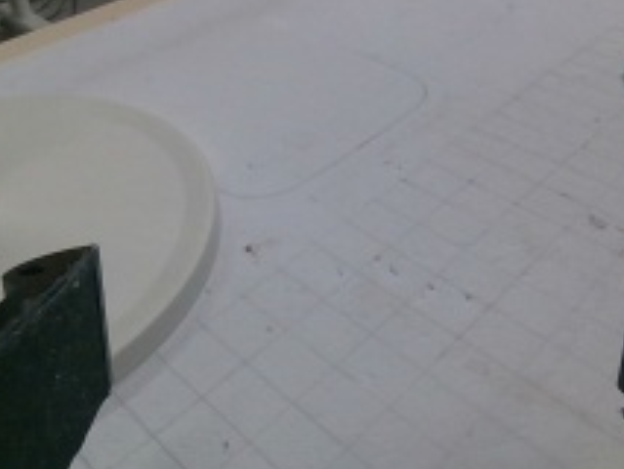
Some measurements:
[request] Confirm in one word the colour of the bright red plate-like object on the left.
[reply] White
[request] How far is the spot at pixel (142, 238) from where the picture was taken?
[reply] 0.249 meters
[request] From the camera, how far is the spot at pixel (602, 320)?
[reply] 0.226 meters
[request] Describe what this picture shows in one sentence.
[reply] A white, plate-like disc sits on a pale tabletop marked with grid lines, with a dark gripper finger in the lower left.
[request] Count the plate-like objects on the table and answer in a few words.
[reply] Just one.
[request] I'm trying to figure out if the point at pixel (45, 174) or the spot at pixel (92, 51) is closer to the camera. Which?
[reply] the point at pixel (45, 174)
